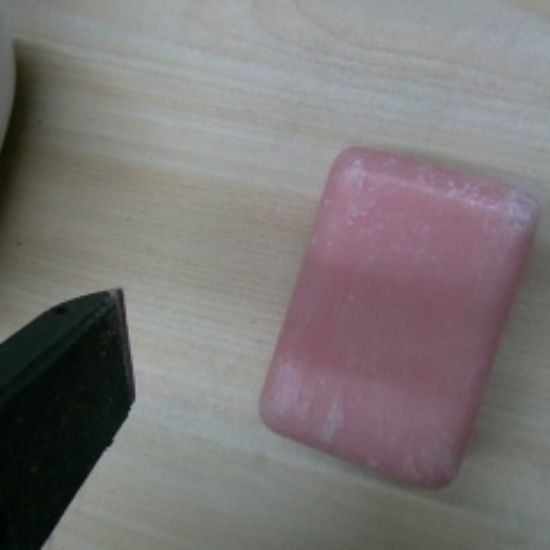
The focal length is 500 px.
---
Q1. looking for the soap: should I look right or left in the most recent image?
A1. right

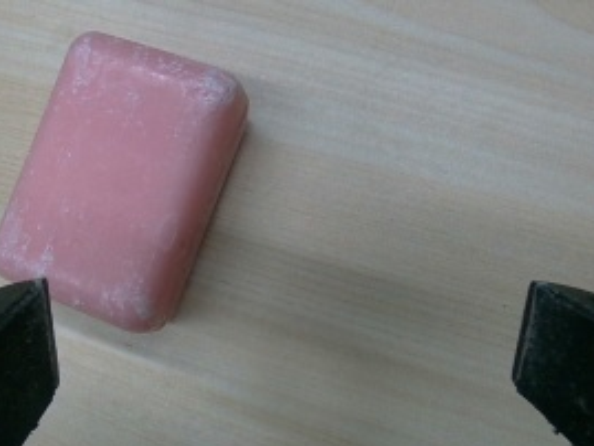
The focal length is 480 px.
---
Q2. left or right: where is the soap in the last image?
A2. left

